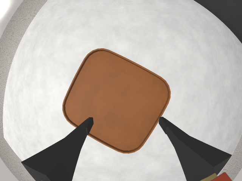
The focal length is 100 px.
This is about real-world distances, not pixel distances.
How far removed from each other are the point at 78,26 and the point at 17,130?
572 mm

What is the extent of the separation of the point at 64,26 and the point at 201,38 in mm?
522

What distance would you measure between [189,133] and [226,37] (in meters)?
0.48

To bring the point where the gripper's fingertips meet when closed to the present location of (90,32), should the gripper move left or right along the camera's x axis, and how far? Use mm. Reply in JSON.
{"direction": "left", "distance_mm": 106}

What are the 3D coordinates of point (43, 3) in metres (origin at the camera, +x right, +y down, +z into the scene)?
(-1.771, -1.987, 1.269)

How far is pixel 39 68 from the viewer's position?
30.3 cm

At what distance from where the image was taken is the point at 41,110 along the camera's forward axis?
0.30 meters

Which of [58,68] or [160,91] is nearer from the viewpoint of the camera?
[160,91]

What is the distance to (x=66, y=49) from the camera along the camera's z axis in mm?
297

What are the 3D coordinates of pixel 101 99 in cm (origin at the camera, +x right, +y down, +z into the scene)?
(-5.4, 2.4, 28.3)

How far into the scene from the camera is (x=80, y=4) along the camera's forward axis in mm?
300

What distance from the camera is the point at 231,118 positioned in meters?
0.25

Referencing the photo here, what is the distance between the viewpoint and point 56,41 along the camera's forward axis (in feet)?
0.99

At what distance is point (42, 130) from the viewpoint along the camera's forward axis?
298 mm

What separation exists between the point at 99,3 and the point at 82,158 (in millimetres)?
571

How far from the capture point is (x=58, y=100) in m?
0.29

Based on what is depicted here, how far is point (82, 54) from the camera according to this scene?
0.959 ft

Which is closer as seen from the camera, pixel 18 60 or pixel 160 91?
pixel 160 91

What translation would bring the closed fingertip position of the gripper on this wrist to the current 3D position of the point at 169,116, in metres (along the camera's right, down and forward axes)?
(0.135, 0.034, 0.138)

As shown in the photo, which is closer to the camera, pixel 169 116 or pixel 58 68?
pixel 169 116

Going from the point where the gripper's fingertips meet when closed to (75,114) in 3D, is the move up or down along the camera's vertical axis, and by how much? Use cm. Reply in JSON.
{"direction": "down", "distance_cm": 3.1}

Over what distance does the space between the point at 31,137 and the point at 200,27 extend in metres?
0.85

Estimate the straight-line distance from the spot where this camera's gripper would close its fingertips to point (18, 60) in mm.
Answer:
572

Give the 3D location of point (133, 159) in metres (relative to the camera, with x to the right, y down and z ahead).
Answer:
(0.040, 0.220, 0.277)

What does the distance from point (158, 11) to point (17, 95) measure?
68.7 cm
